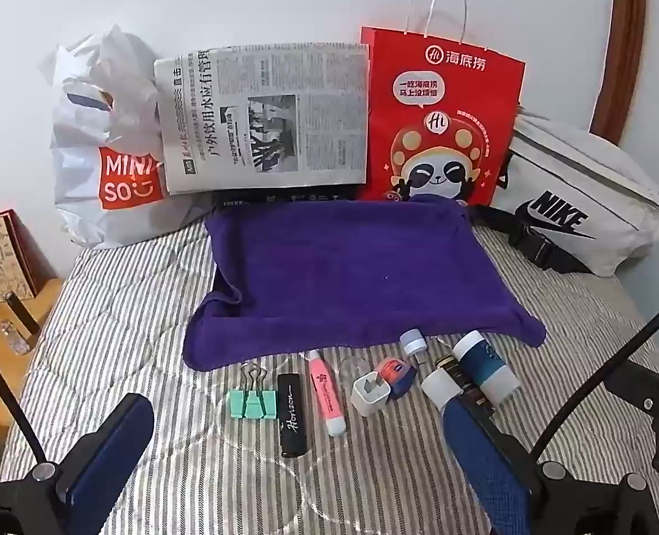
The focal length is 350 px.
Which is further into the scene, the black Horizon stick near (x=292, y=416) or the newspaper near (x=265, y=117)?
the newspaper
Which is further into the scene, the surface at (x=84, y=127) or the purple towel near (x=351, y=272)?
the purple towel near (x=351, y=272)
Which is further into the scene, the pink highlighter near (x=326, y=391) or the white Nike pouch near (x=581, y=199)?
the white Nike pouch
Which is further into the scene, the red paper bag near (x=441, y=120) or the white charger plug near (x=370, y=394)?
the red paper bag
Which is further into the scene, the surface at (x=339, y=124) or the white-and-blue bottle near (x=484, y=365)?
the surface at (x=339, y=124)
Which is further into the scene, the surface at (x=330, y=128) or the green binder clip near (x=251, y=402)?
the surface at (x=330, y=128)
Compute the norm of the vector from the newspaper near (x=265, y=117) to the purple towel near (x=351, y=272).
22.6 cm
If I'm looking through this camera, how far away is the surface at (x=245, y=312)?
36.5 cm
